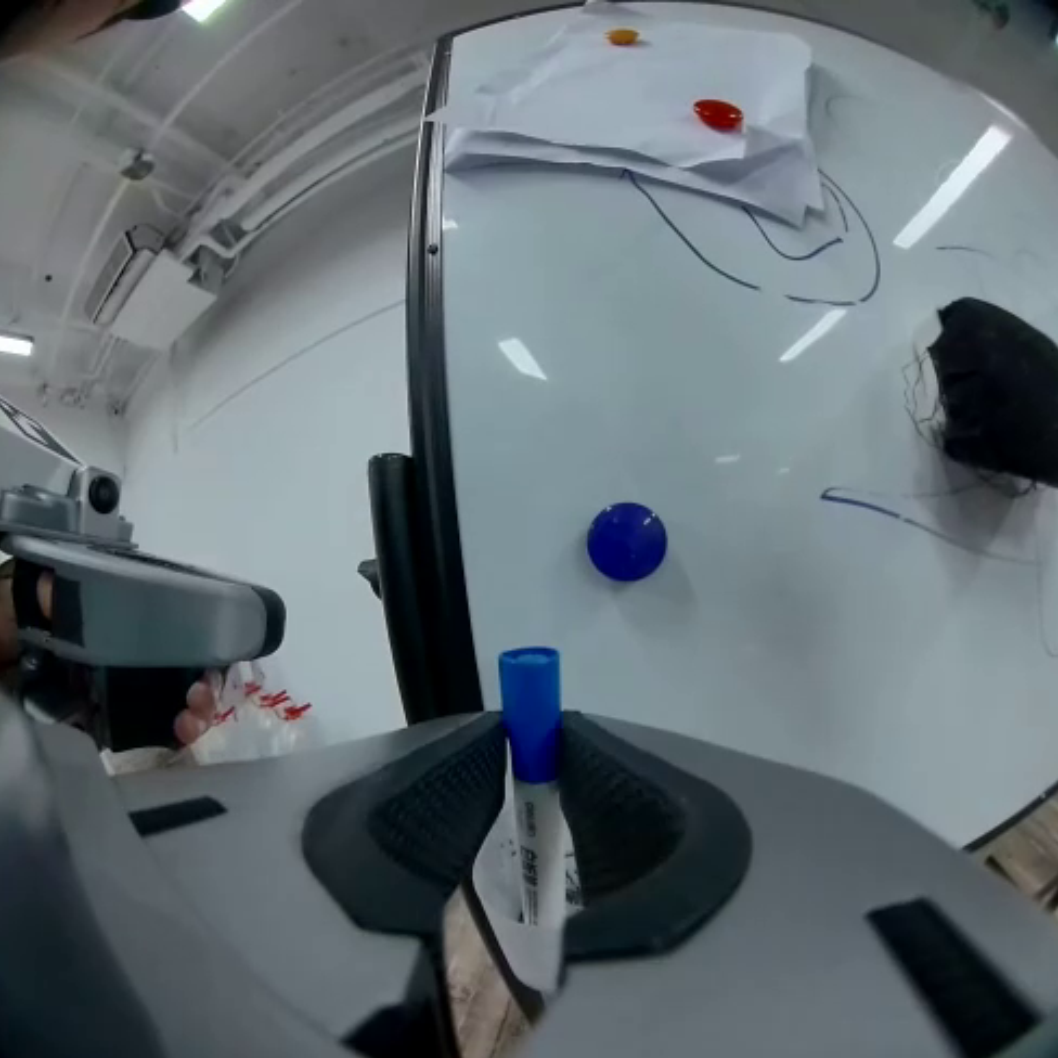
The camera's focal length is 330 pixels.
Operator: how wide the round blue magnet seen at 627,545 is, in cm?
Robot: 3.0cm.
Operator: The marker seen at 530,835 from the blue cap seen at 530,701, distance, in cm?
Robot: 5.2cm.
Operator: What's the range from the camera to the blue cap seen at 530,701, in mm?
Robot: 98mm.
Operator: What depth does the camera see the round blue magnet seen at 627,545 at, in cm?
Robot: 11.7cm.
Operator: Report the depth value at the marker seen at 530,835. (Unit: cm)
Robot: 9.3cm.
